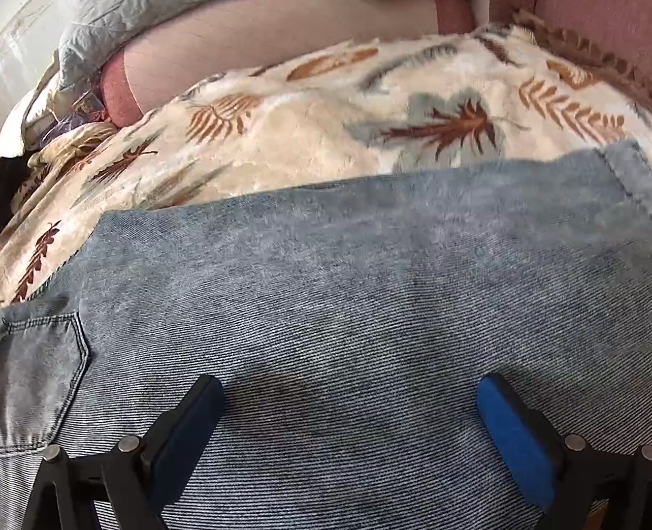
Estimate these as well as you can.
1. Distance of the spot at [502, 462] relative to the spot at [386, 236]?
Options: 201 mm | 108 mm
108 mm
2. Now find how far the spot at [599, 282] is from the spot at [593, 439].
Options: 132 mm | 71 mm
71 mm
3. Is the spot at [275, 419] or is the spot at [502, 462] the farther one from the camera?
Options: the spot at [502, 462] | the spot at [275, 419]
the spot at [275, 419]
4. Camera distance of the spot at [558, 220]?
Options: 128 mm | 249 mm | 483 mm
128 mm
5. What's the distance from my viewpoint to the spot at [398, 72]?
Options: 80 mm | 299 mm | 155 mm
299 mm
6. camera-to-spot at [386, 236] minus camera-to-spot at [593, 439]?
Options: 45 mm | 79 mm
79 mm
